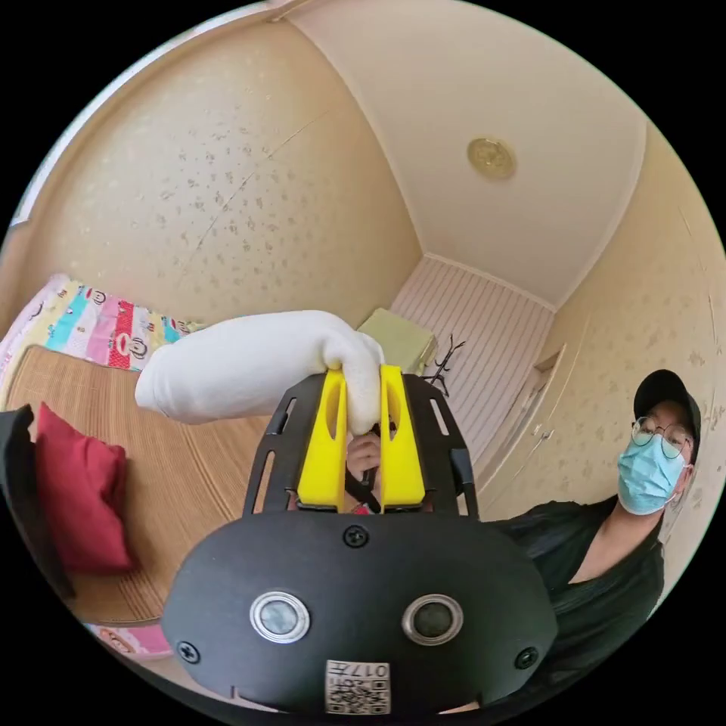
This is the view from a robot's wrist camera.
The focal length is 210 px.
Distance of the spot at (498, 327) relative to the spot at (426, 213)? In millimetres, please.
The distance is about 1667 millimetres.
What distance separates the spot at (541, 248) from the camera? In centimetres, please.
Roughly 150.1 centimetres from the viewpoint.
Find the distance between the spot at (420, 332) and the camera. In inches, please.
The spot at (420, 332) sits about 95.7 inches away.
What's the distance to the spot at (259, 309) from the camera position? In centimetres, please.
Looks like 152.6 centimetres.
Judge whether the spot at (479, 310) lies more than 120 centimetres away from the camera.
Yes.
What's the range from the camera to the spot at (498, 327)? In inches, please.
Somewhere near 95.7 inches.
